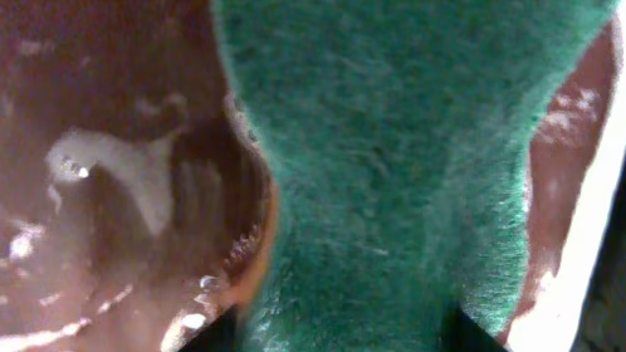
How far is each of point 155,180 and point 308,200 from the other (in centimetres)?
3.1

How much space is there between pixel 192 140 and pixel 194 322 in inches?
1.64

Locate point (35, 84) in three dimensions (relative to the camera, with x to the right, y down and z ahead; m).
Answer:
(-0.050, -0.016, 0.077)

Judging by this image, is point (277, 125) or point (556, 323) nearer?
point (277, 125)

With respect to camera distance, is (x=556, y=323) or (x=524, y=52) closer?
(x=524, y=52)

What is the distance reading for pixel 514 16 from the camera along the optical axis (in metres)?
0.070

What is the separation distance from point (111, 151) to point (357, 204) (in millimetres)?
49

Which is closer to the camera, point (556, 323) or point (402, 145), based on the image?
point (402, 145)

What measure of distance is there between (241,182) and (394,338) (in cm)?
4.5

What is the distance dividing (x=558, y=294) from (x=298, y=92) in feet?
0.277

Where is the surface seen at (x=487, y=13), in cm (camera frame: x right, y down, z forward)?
(3.0, -2.8, 6.9)

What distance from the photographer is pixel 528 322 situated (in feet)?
0.337

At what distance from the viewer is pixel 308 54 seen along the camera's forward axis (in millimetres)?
72

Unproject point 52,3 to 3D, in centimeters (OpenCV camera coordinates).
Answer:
(-4.5, -3.0, 7.4)

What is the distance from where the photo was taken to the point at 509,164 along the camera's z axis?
0.269ft

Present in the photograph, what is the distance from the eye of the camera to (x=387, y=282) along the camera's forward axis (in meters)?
0.080

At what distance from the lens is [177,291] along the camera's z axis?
9.1 centimetres

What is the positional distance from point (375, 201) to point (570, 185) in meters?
0.051

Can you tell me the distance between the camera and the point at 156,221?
8.6 centimetres

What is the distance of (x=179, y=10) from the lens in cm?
7.5

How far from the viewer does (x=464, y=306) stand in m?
0.086
